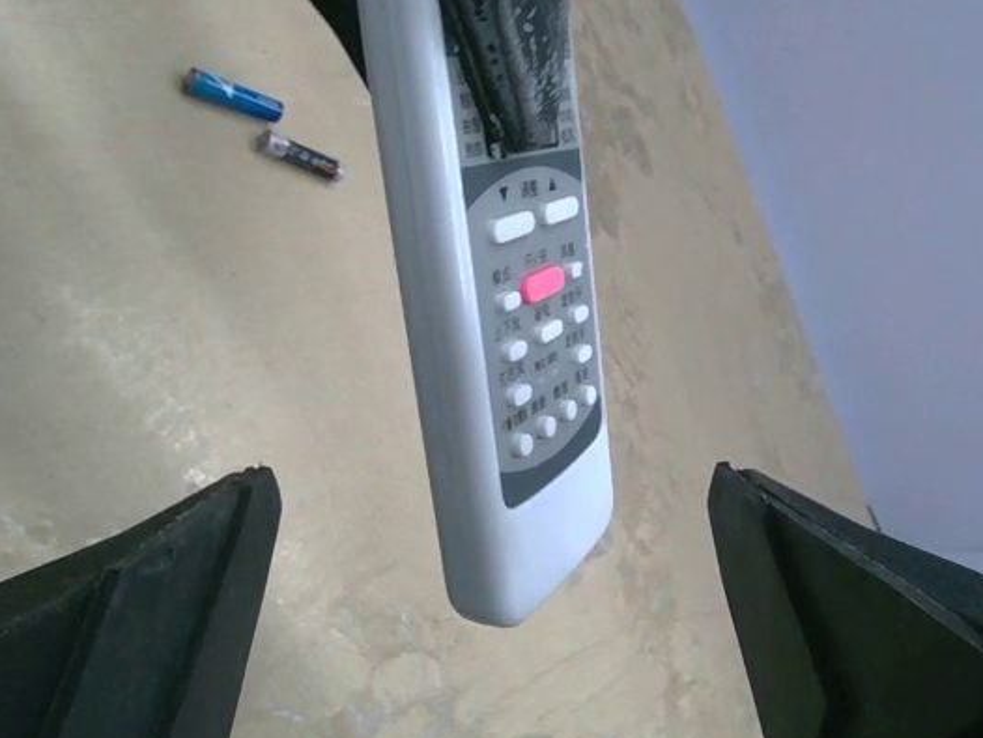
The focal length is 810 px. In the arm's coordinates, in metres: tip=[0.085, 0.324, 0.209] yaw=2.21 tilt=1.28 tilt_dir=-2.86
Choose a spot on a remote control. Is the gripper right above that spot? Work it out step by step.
Remote control: pixel (486, 206)
Where the gripper would land: (480, 470)
Gap right in the image ≈ -0.014 m
Gap up in the image ≈ 0.044 m
Image right, in the arm's axes = (cos(yaw), sin(yaw)) = (cos(2.21), sin(2.21)) = (-0.597, 0.803)
Image up, in the arm's axes = (-sin(yaw), cos(yaw)) = (-0.803, -0.597)
Move = gap right · image right + gap up · image up = -0.014 · (-0.597, 0.803) + 0.044 · (-0.803, -0.597) = (-0.027, -0.038) m
New position = tip + move = (0.085, 0.324) + (-0.027, -0.038) = (0.058, 0.286) m
Length of the move = √((-0.027)² + (-0.038)²) = 0.047 m
Lined up (within 0.02 m)? 0.047 ≥ 0.02, so no
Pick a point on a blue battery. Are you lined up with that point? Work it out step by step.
Blue battery: pixel (206, 88)
Where the gripper would land: (480, 470)
Gap right in the image ≈ 0.026 m, ignoring height (the point only appears left of the landing spot because of the viewpoint)
Gap up in the image ≈ 0.175 m
Image right, in the arm's axes = (cos(yaw), sin(yaw)) = (cos(2.21), sin(2.21)) = (-0.597, 0.803)
Image up, in the arm's axes = (-sin(yaw), cos(yaw)) = (-0.803, -0.597)
Move = gap right · image right + gap up · image up = 0.026 · (-0.597, 0.803) + 0.175 · (-0.803, -0.597) = (-0.156, -0.084) m
New position = tip + move = (0.085, 0.324) + (-0.156, -0.084) = (-0.071, 0.240) m
Length of the move = √((-0.156)² + (-0.084)²) = 0.177 m
Lined up (within 0.02 m)? 0.177 ≥ 0.02, so no
